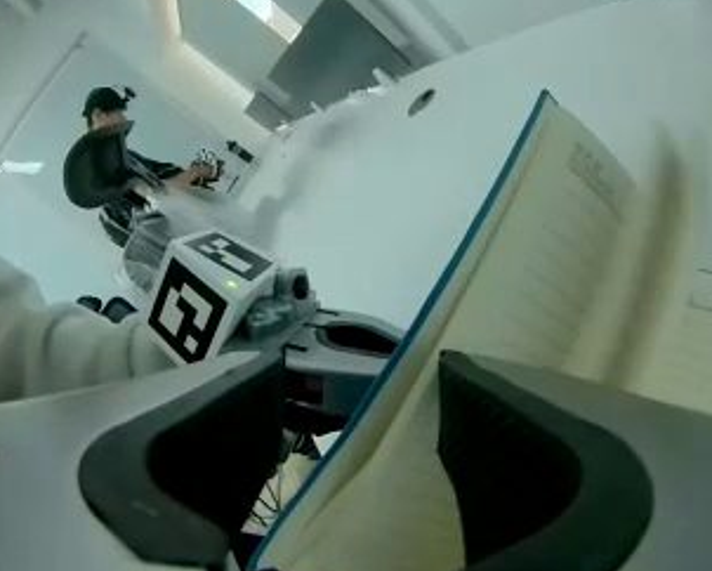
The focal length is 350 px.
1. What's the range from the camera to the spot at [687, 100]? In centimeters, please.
Approximately 19.3 cm.
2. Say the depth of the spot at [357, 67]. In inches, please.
29.8 in.
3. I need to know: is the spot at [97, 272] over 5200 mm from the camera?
No
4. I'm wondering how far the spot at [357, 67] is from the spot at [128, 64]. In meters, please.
Roughly 2.192 m in a straight line.
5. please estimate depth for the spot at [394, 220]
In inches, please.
18.7 in, roughly.
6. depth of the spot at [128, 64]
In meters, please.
Approximately 1.901 m.
